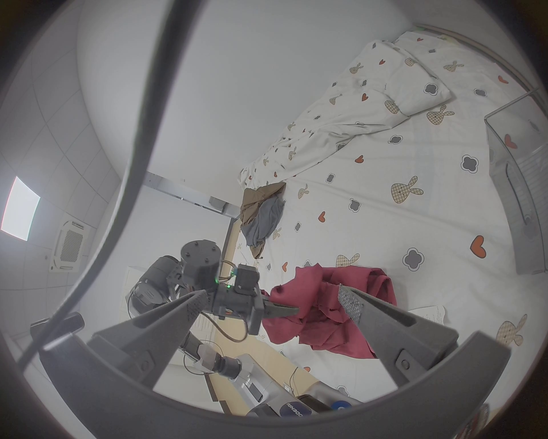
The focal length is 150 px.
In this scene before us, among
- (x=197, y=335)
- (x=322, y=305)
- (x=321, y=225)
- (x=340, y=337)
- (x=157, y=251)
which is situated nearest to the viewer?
(x=340, y=337)

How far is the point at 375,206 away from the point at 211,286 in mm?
434

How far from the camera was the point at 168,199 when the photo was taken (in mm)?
3042

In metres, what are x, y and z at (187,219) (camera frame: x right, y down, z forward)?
(-1.993, -0.023, 3.168)

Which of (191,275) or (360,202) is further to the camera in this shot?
(360,202)

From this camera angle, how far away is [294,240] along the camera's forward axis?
2.128ft

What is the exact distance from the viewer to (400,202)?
0.987ft

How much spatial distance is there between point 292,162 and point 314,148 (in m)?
0.190

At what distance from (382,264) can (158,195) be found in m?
4.044

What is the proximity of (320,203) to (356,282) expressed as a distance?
1.164ft

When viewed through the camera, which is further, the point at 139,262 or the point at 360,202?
the point at 139,262

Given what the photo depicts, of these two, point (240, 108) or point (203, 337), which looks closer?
point (240, 108)

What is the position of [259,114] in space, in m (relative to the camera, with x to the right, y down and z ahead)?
(-0.107, -0.827, 1.012)

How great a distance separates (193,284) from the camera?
0.611 ft

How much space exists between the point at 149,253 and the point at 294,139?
3.442m

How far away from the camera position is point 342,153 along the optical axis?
1.793 feet

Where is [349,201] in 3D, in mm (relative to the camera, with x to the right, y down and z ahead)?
(250, -61, 451)

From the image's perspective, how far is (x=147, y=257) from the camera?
2.484m

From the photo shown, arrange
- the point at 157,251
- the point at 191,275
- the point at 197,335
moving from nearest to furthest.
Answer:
the point at 191,275 → the point at 197,335 → the point at 157,251

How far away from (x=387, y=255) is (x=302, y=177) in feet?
1.877

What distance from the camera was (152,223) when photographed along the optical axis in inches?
107.52

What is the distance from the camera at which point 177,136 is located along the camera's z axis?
1294 mm

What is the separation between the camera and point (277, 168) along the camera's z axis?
40.93 inches
